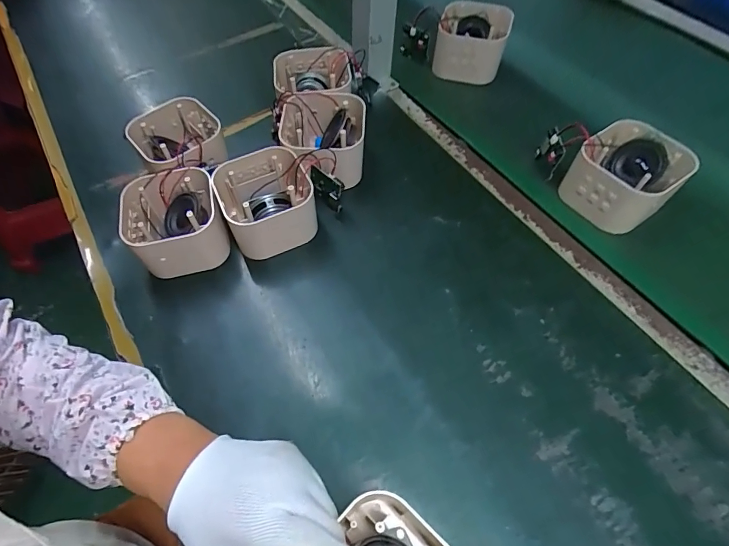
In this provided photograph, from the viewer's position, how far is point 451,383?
35.3 centimetres

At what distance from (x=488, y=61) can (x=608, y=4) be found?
0.34 m

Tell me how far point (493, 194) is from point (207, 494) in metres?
0.40

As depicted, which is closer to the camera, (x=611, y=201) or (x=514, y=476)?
(x=514, y=476)

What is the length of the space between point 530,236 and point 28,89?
2.300 feet

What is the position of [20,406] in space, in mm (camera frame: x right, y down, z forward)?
(-252, 98, 279)

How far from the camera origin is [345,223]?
447mm

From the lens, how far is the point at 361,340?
1.211 feet

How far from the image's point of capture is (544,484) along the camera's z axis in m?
0.32

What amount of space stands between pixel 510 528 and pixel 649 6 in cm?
79.2

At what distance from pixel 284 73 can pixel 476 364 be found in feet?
1.38

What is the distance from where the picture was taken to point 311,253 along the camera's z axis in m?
0.43

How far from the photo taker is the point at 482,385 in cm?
35.5

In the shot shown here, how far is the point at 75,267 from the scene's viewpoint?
1.20 metres

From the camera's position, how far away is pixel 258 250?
0.41m

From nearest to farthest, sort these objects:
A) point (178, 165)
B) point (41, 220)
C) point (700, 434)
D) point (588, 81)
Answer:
1. point (700, 434)
2. point (178, 165)
3. point (588, 81)
4. point (41, 220)

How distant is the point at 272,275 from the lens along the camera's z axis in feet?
1.36

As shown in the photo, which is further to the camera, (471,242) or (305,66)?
(305,66)

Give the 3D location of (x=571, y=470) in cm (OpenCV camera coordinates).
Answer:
(15.5, 15.1, 32.1)

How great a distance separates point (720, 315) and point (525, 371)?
209 mm

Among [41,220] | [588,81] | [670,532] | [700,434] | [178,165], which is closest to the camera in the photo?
[670,532]

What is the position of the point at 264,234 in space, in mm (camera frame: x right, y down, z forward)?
(-98, -36, 392)

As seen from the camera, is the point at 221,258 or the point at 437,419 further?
the point at 221,258
